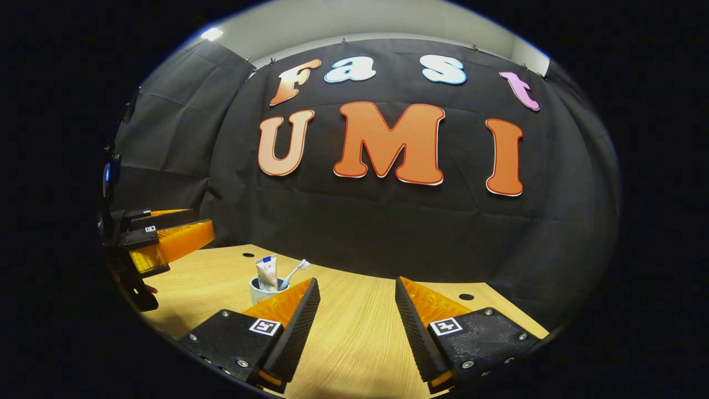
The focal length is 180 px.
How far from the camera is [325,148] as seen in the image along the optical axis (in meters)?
0.590

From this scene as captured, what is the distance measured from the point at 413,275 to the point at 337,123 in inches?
26.34

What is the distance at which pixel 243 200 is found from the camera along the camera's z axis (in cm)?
70.7

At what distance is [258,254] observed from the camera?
0.637 meters

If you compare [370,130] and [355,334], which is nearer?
[355,334]

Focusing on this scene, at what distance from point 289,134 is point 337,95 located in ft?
0.849

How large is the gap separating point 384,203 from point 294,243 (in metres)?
0.399

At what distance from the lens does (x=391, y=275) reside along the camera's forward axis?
0.581 metres

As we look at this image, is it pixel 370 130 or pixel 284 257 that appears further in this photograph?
pixel 284 257

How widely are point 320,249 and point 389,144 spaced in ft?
1.598

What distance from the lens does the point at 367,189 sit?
57.1 centimetres

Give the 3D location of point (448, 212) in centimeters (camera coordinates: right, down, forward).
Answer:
(29.1, 2.9, 50.8)

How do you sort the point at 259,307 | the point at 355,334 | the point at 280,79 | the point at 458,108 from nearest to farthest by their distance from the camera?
the point at 259,307
the point at 355,334
the point at 458,108
the point at 280,79

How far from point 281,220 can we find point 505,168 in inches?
33.85

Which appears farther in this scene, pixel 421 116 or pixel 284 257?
pixel 284 257

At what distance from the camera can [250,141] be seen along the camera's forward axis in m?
0.668

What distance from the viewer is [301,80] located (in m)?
0.588

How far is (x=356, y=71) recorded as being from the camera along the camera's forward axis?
1.725ft

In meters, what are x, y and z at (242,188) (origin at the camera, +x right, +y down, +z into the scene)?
(-0.527, -0.086, 0.701)

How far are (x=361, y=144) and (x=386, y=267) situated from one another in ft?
1.588

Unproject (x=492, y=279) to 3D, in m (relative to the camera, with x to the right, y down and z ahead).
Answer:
(0.523, 0.327, 0.469)

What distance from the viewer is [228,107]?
26.43 inches

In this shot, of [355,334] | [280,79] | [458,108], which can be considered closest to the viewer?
[355,334]
